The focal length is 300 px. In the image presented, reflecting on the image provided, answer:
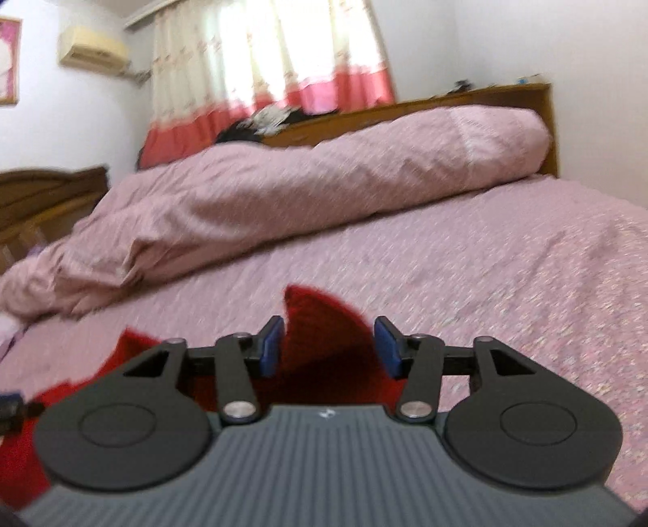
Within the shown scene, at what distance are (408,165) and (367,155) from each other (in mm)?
86

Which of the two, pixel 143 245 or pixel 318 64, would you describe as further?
pixel 318 64

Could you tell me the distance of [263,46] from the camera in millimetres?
2219

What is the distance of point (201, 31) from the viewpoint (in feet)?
6.78

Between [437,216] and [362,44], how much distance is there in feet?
7.83

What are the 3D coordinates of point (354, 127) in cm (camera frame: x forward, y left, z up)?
(216.9, -20.5, 93.7)

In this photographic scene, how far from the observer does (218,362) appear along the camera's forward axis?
0.252ft

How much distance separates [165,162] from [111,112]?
0.70 metres

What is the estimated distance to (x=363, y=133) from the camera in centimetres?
67.2

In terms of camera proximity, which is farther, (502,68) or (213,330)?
(502,68)

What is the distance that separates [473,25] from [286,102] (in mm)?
1830

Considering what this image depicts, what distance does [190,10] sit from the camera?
197.3cm

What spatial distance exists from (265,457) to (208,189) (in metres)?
0.60

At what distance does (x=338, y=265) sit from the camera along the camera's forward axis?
46.3 cm

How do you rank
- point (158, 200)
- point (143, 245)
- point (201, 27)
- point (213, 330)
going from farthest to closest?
point (201, 27)
point (158, 200)
point (143, 245)
point (213, 330)

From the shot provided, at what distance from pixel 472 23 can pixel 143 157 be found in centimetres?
304.8

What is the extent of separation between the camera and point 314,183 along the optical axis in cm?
56.7

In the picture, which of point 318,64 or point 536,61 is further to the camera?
point 318,64

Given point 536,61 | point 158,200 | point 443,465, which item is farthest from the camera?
point 536,61

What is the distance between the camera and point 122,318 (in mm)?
481

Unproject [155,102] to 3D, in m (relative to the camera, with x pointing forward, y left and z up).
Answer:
(2.166, 1.563, 1.335)

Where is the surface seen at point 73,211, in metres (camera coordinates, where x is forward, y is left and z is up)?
(1.297, 1.503, 0.227)

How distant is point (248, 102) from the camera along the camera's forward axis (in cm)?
245.6
